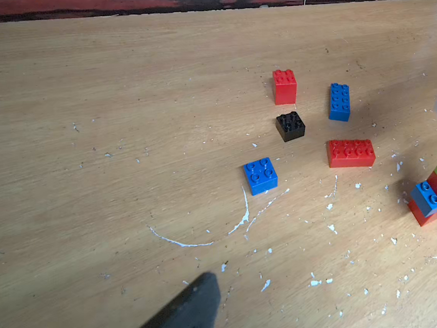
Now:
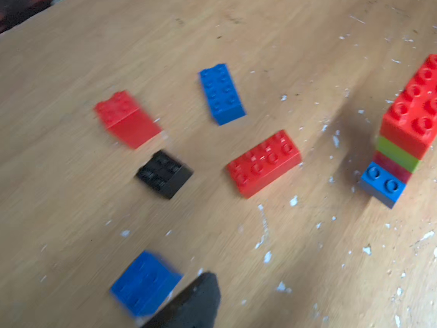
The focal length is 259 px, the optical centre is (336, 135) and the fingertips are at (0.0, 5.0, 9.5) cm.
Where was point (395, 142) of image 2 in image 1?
out of view
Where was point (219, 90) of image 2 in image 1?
[340, 98]
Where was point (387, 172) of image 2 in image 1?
[433, 191]
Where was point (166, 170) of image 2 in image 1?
[295, 124]
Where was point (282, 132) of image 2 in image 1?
[369, 141]
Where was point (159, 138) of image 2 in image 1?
[292, 106]
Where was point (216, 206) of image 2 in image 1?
[310, 161]
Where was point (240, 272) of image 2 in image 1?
[310, 204]
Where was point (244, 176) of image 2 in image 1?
[337, 151]
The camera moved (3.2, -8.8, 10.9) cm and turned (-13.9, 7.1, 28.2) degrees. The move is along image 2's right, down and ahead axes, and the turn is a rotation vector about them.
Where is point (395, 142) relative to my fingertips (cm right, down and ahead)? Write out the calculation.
Same point in image 1: out of view, so can't triangulate
Depth ≈ 16.4 cm
Right of the camera = (x - centre x) * depth / focal length = (395 - 336) * 16.4 / 259 = 3.7 cm
Down from the camera = (y - centre y) * depth / focal length = (142 - 135) * 16.4 / 259 = 0.4 cm
Offset = (right, down, depth) - fingertips = (3.7, 0.4, 16.4) - (0.0, 5.0, 9.5) = (3.7, -4.6, 6.9) cm
Between the fingers? no
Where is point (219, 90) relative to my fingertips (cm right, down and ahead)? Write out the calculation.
Same point in image 1: (340, 98)
Lens distortion: small
Without the rotation = (340, 98) rotated by (13.9, -7.1, -28.2) degrees = (273, 43)
Disparity in x = 273 - 219 = 54 px
Pixels from centre = 273 - 336 = -63 px
Depth = (focal length * move right - pixels from centre * move ahead) / disparity = (259 * 3.2 - (-63) * 10.9) / 54 = (828.8 - (-686.7)) / 54 = 1515.5 / 54 = 28.1 cm
Right of the camera ≈ -12.8 cm
Down from the camera ≈ -4.7 cm
Offset = (right, down, depth) - fingertips = (-12.8, -4.7, 28.1) - (0.0, 5.0, 9.5) = (-12.8, -9.7, 18.6) cm
Between the fingers? no
